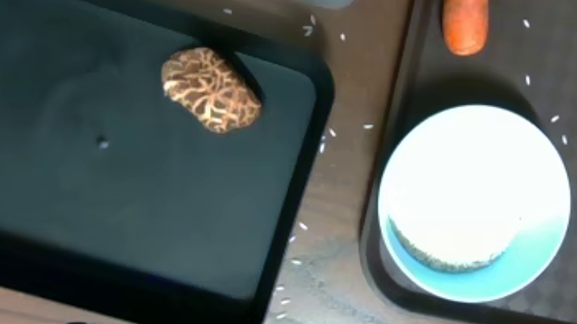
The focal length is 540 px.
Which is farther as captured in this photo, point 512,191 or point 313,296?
point 313,296

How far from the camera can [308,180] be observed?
357 millimetres

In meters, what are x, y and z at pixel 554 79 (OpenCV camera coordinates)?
(0.186, -0.058, 0.353)

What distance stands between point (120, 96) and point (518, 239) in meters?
0.277

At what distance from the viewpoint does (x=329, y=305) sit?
36.6cm

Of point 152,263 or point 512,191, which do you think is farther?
point 152,263

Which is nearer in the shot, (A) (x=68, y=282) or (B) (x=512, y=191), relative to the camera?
(B) (x=512, y=191)

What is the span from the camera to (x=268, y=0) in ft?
1.179

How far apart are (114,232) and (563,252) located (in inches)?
12.11

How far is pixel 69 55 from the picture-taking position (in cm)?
36.2

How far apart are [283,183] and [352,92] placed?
77mm

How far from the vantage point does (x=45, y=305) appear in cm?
37.0

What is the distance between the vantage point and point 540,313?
1.179 ft

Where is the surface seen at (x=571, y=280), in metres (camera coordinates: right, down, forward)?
(0.201, 0.085, 0.358)

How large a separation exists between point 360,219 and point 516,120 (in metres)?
0.122

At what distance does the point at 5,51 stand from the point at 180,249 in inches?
6.61

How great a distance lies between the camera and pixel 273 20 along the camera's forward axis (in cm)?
36.0

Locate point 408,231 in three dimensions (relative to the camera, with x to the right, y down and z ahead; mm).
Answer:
(80, 46, 346)

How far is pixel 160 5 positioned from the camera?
1.135 ft

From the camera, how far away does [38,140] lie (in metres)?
0.365

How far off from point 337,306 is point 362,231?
0.181 ft
